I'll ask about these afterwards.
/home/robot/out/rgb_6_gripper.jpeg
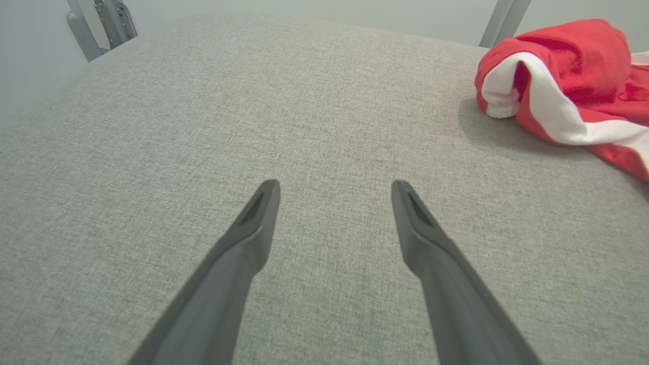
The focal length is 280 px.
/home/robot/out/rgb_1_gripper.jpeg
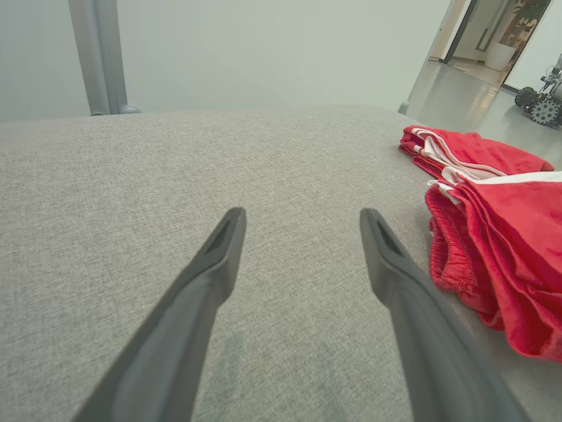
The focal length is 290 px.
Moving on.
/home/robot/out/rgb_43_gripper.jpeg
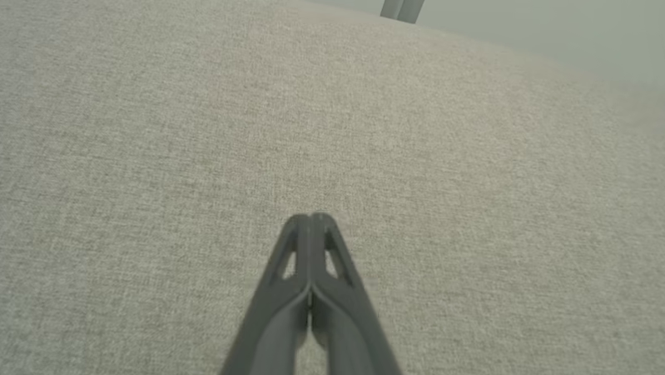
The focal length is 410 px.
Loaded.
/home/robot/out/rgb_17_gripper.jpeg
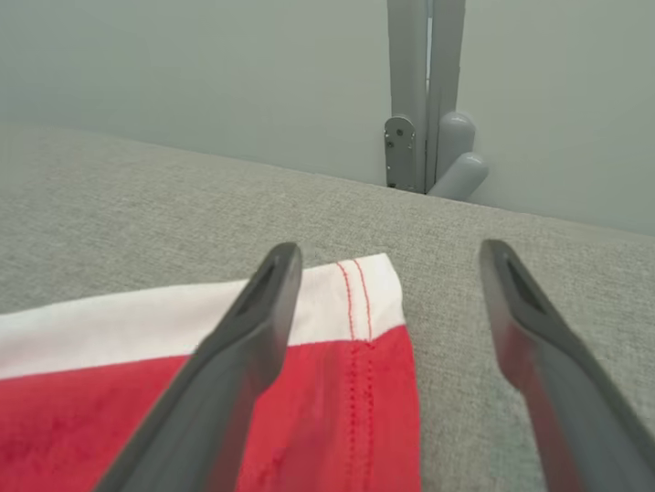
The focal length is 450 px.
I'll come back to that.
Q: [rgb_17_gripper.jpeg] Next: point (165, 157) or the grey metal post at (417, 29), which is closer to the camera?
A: point (165, 157)
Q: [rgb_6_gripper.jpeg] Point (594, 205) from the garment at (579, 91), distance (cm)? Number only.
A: 9.1
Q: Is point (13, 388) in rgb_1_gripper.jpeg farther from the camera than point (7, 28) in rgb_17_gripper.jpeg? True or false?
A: false
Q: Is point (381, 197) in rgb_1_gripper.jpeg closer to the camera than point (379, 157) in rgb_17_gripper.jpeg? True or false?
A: true
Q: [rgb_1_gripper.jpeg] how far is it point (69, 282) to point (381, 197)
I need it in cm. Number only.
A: 24.7
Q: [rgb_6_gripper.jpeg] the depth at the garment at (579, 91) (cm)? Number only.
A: 20.1
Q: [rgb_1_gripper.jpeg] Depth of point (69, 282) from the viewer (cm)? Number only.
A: 14.8
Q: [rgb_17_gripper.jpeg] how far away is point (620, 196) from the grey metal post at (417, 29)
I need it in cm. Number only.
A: 24.6
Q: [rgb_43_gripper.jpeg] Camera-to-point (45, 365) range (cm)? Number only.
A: 11.1
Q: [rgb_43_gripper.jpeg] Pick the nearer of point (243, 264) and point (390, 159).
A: point (243, 264)
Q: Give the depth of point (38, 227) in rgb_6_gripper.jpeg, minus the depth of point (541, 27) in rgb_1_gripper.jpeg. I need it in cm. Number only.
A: -252.1
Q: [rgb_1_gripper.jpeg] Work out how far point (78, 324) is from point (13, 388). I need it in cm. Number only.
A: 3.1
